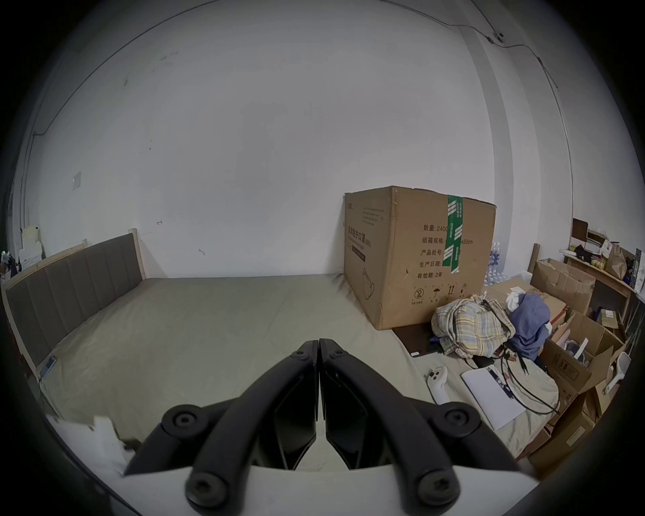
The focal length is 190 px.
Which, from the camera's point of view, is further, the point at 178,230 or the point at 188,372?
the point at 178,230

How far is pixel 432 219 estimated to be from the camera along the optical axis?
0.549 metres

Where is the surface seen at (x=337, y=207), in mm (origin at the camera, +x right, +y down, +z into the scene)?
(87, -305, 1118)

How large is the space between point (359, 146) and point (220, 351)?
48.47 inches

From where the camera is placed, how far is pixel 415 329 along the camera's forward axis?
629mm

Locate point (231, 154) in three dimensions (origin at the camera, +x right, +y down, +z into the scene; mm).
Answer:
(-543, -618, 947)

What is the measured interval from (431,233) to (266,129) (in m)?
1.033

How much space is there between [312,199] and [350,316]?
2.283ft

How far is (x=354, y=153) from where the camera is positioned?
102.8cm

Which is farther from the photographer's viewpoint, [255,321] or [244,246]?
[244,246]

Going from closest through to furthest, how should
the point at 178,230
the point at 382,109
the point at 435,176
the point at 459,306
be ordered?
the point at 459,306, the point at 382,109, the point at 178,230, the point at 435,176

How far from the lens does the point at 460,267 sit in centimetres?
61.5

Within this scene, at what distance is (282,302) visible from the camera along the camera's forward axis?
0.846 m

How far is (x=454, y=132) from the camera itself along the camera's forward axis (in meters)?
1.016

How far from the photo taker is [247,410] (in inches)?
1.85

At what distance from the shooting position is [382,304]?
62.6cm

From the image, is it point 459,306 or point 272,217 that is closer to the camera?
point 459,306

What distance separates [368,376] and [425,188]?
1372 mm

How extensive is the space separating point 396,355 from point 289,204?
93.7cm

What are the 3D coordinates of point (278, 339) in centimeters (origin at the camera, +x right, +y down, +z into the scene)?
(-14.9, 27.2, 59.7)

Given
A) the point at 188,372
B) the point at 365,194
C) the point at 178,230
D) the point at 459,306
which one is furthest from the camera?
the point at 178,230

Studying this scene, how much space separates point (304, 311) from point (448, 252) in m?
0.608

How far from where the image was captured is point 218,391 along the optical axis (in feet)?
1.204
